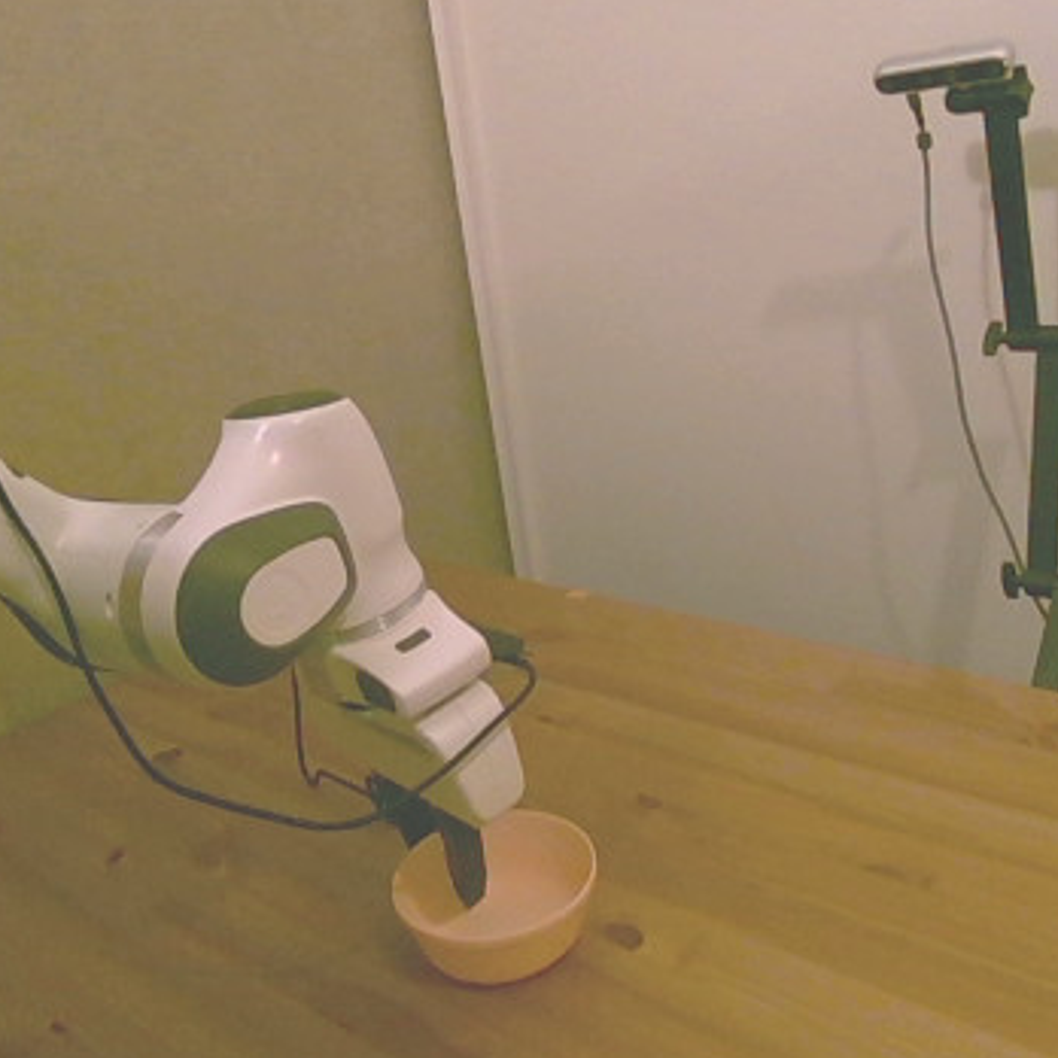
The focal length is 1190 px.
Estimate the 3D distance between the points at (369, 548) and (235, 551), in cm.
9.7
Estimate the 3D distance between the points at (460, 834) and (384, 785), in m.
0.07
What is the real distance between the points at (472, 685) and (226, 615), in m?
0.16
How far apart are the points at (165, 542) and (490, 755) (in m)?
0.22
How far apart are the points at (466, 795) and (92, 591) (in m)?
0.23
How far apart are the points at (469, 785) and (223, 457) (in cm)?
22.6
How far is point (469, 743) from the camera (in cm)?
66.1
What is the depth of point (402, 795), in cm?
78.0
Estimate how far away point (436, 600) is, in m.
0.71
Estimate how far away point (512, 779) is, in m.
0.68
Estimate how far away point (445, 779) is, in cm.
68.0
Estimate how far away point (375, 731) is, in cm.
73.2
